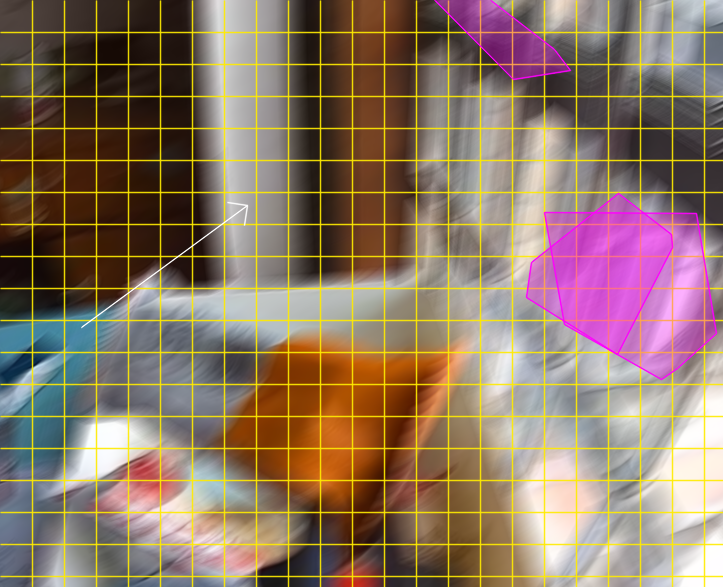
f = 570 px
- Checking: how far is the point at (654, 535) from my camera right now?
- 0.267 m
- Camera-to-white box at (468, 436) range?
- 0.349 m
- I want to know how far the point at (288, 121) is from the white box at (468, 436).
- 0.514 m
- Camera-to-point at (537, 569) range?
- 0.231 m
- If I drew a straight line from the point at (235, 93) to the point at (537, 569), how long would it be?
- 0.597 m
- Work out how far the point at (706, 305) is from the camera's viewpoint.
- 0.227 m
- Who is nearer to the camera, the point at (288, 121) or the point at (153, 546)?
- the point at (153, 546)
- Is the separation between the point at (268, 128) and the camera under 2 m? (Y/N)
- Y
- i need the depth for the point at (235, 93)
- 0.637 m
